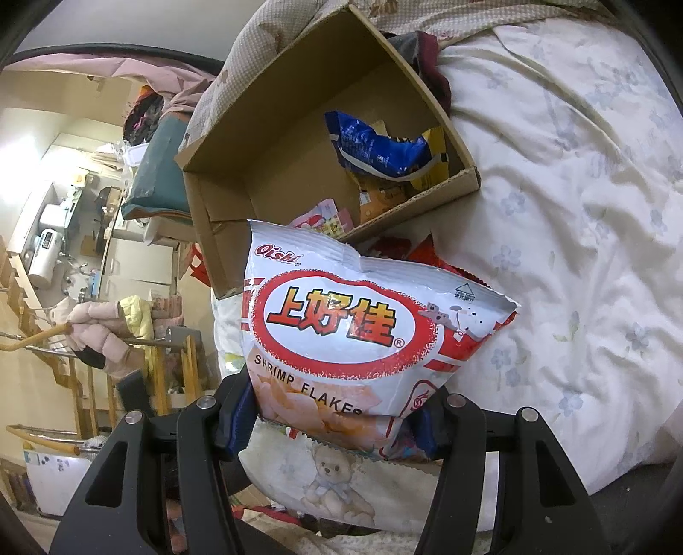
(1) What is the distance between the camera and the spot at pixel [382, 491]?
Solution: It's 19.4 cm away.
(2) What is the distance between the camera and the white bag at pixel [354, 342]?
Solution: It's 7.6 cm away.
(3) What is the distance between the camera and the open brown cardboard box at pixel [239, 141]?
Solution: It's 27.8 cm away.
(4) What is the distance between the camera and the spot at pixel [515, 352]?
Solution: It's 15.2 cm away.
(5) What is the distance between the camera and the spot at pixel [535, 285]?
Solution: It's 14.8 cm away.
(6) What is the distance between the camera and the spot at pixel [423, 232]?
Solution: It's 22.3 cm away.
